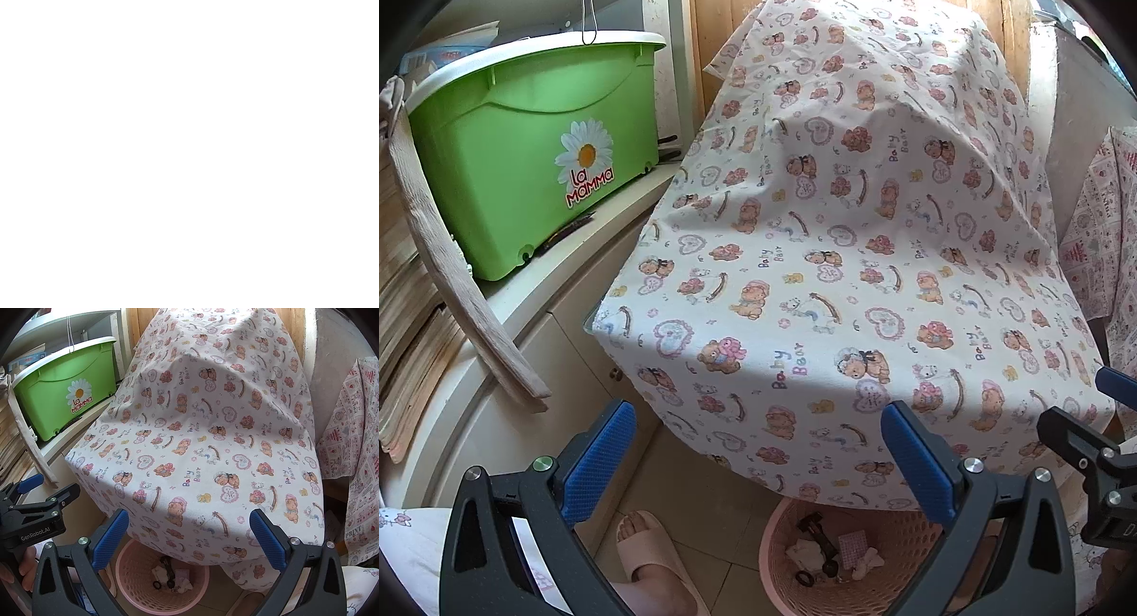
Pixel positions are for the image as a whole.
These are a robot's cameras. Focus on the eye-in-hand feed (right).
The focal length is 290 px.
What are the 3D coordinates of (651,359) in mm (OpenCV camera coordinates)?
(-83, 40, 215)

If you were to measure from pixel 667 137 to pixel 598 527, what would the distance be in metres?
0.768

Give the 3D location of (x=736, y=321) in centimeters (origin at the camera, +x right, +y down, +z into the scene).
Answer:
(-1.6, 1.0, 22.5)

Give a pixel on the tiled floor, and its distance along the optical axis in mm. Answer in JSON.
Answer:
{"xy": [706, 480], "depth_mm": 494}

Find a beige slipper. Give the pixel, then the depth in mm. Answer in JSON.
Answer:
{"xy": [651, 552], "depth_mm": 336}

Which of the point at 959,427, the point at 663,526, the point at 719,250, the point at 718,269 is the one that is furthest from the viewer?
the point at 663,526

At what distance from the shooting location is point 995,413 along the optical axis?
5.99 inches

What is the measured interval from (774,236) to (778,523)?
338 millimetres

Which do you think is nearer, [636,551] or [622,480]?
[636,551]

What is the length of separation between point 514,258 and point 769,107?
1.202 ft

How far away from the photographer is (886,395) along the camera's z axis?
173 millimetres

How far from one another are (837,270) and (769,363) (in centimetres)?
12.3

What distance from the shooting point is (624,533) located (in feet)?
1.217

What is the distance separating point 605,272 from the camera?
0.359m

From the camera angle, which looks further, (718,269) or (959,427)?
(718,269)

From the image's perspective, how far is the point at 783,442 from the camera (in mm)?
229

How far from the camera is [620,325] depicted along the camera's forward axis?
225 millimetres

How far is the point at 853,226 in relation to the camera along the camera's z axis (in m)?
0.312

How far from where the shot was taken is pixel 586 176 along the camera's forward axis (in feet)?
1.083
